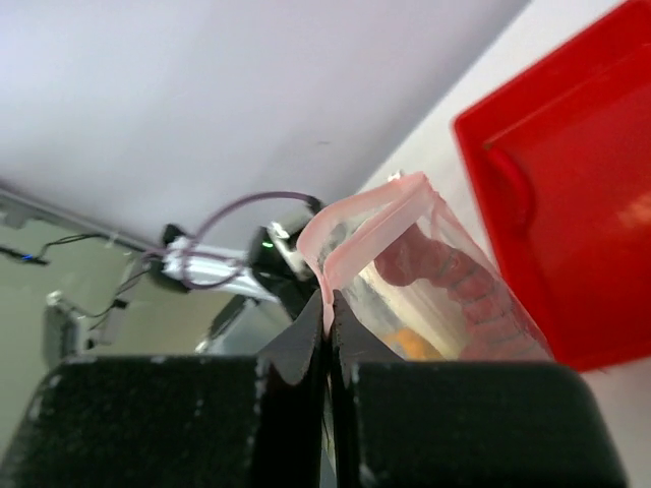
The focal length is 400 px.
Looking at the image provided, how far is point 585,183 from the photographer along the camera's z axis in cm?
53.7

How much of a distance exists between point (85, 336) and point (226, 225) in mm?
368

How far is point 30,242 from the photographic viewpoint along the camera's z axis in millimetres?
777

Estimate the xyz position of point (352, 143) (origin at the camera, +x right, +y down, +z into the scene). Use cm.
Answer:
(5.0, -22.8, 88.4)

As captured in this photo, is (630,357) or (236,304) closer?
(630,357)

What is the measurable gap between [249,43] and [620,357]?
2.309ft

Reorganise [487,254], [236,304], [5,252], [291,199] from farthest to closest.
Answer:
[236,304] → [291,199] → [5,252] → [487,254]

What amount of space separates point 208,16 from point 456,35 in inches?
18.72

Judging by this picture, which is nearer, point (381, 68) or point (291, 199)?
point (381, 68)

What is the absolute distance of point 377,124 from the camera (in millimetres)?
871

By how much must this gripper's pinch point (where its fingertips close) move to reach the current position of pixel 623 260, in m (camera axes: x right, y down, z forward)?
(0.353, 0.000, 0.323)

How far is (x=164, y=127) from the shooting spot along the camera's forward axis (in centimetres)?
74.3

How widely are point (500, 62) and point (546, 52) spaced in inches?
3.29

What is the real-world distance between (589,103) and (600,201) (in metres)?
0.163

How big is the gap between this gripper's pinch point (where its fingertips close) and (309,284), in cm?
31.3

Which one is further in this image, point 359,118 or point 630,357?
point 359,118

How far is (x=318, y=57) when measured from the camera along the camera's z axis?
743 millimetres

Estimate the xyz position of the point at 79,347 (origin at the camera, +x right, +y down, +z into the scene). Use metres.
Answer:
(-0.425, 0.171, 0.668)

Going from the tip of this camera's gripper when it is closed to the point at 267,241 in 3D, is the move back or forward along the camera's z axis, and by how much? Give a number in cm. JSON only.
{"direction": "forward", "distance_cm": 33.3}

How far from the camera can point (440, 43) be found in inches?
31.07

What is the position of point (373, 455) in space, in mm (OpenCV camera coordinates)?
(3, 16, 31)

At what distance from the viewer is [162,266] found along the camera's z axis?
25.85 inches

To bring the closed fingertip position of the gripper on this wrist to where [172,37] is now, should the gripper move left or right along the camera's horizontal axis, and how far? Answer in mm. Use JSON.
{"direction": "left", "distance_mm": 260}

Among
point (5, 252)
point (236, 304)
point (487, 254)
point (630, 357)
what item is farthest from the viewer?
point (236, 304)

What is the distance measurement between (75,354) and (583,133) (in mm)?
866

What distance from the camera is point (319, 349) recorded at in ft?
0.278

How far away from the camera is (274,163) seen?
0.861 m
